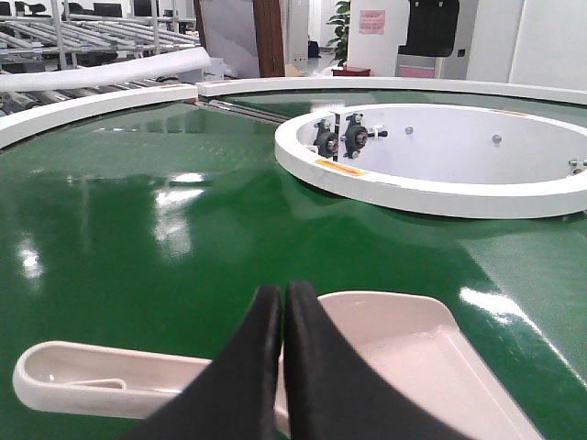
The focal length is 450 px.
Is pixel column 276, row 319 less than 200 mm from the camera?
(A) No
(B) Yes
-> (B) Yes
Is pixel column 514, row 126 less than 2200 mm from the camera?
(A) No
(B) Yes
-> (B) Yes
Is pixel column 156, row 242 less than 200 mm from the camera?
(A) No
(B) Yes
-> (A) No
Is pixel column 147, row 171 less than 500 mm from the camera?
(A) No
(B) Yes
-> (A) No
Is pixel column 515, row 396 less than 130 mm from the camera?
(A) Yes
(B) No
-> (B) No
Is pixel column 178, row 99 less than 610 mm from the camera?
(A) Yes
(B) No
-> (B) No
